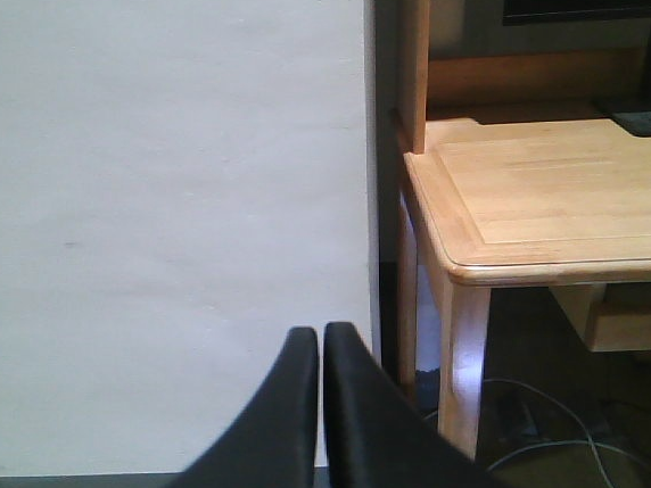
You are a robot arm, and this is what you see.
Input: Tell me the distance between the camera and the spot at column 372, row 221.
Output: 0.827 m
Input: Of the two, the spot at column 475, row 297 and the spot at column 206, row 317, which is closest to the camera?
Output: the spot at column 475, row 297
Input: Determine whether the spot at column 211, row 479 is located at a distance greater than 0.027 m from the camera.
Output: yep
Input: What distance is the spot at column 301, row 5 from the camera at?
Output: 0.685 m
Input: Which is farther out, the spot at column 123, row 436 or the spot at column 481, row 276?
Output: the spot at column 123, row 436
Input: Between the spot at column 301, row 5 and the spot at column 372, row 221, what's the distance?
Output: 0.313 m
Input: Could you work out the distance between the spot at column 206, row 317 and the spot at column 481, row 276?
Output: 0.516 m
